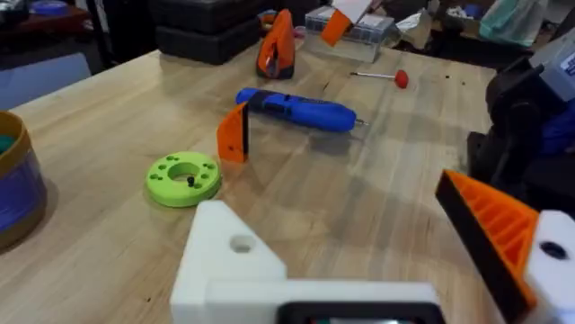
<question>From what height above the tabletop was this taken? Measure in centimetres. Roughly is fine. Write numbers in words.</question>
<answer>Twenty-eight centimetres</answer>
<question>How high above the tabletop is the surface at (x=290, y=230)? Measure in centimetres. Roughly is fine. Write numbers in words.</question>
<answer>Zero centimetres</answer>
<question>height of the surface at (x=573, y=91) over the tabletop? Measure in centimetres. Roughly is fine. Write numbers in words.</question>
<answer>Sixteen centimetres</answer>
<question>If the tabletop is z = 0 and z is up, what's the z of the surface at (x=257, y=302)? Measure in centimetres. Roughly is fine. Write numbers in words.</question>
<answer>Twenty centimetres</answer>
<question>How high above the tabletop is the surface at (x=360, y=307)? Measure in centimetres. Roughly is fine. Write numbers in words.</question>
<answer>Twenty centimetres</answer>
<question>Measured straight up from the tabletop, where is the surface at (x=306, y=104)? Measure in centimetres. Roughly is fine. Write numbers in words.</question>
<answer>Four centimetres</answer>
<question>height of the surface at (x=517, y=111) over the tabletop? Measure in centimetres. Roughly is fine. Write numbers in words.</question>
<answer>Thirteen centimetres</answer>
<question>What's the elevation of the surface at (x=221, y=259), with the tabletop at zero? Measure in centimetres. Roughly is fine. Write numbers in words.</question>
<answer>Nineteen centimetres</answer>
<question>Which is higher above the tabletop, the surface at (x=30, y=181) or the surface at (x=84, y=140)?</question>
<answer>The surface at (x=30, y=181)</answer>
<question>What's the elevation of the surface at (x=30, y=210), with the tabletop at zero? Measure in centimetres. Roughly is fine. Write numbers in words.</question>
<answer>Three centimetres</answer>
